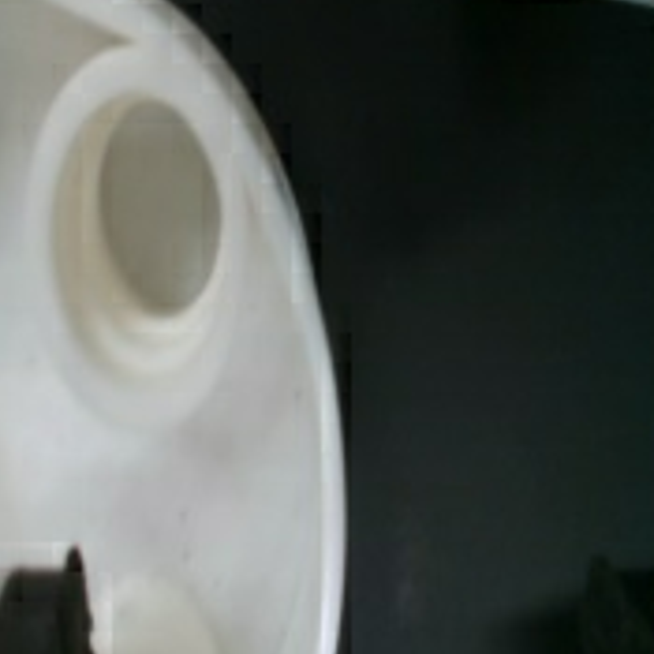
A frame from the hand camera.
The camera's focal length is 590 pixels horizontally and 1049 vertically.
camera to the round socket seen at (143, 203) distance pls
[cm]

Approximately 10.7 cm.

Estimate how far from the lens the seat seen at (99, 334) is. [cm]

9.1 cm, roughly.

Now find how far the spot at (211, 371) is from the round socket seen at (143, 203). [cm]

Approximately 2.8 cm.

